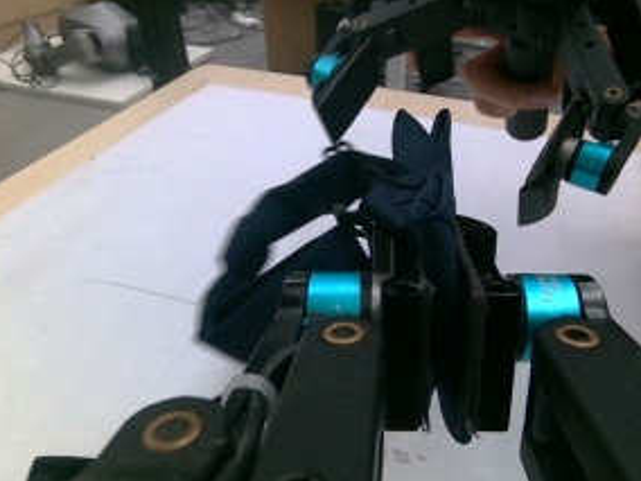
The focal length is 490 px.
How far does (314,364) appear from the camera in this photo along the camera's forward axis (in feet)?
0.21

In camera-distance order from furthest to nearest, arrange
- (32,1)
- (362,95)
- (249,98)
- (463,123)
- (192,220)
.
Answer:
1. (32,1)
2. (249,98)
3. (463,123)
4. (192,220)
5. (362,95)

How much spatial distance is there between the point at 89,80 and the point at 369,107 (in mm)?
2059

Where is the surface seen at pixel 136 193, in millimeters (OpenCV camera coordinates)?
(-151, -40, 429)

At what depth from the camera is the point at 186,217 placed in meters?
0.40

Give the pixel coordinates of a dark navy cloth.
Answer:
[416, 204]

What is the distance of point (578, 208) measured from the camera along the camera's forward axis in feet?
1.29

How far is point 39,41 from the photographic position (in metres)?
2.31

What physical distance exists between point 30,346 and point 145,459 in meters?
0.30

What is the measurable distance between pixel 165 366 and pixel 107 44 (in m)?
2.26

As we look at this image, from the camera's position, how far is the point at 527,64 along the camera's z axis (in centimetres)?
21.9

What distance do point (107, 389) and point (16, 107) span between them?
7.428ft

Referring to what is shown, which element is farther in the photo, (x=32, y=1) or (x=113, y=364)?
(x=32, y=1)

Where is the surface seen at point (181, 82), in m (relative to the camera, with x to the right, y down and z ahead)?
(-0.179, -0.208, 0.665)

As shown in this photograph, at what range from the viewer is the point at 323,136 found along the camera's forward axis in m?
0.50

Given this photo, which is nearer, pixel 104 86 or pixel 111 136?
pixel 111 136

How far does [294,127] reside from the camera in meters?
0.52

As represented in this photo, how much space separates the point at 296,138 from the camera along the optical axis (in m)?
0.50
